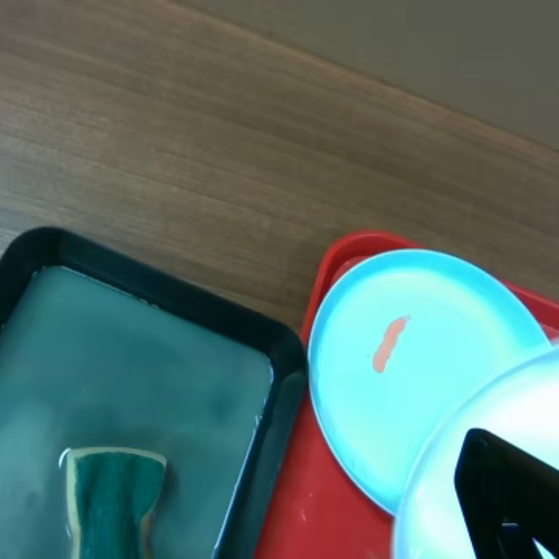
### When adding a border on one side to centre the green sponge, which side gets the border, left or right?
left

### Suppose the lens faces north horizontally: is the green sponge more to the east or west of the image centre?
west

